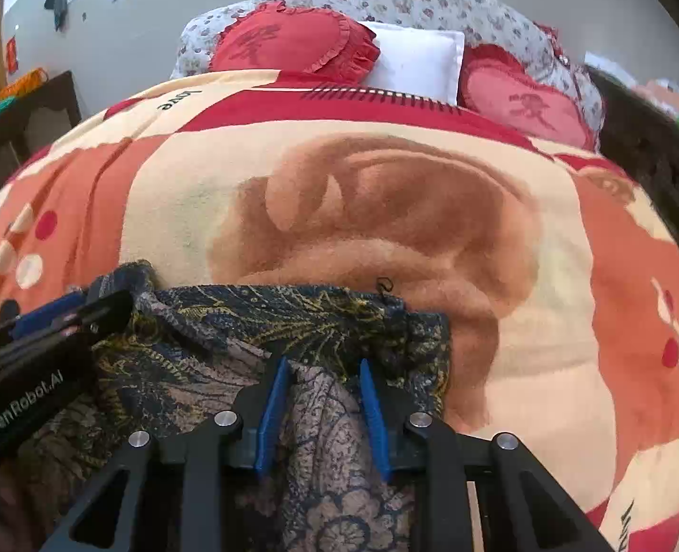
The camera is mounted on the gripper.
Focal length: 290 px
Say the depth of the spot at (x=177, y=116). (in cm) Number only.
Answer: 20.5
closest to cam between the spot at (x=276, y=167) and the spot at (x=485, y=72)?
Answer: spot at (x=276, y=167)
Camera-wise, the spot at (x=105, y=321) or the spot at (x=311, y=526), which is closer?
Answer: spot at (x=311, y=526)
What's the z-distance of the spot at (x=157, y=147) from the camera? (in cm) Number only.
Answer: 17.3
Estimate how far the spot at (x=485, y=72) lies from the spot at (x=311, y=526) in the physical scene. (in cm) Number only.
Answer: 82.3
